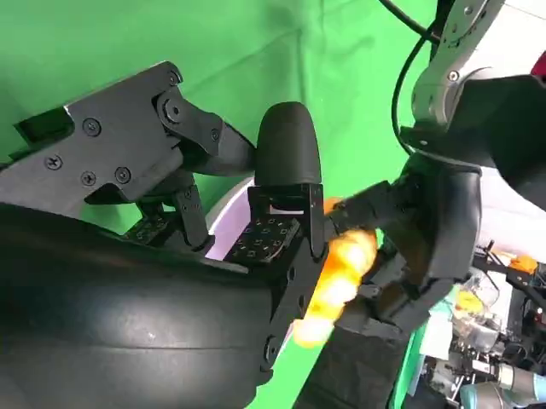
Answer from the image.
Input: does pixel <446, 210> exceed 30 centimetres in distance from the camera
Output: No
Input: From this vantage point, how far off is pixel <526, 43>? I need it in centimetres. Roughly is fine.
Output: 16 centimetres
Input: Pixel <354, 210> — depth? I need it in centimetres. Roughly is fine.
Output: 21 centimetres
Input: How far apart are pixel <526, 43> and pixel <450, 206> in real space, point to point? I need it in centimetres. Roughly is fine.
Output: 9 centimetres
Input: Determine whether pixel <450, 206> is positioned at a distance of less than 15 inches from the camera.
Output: Yes
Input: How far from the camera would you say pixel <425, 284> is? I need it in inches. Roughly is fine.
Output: 8 inches
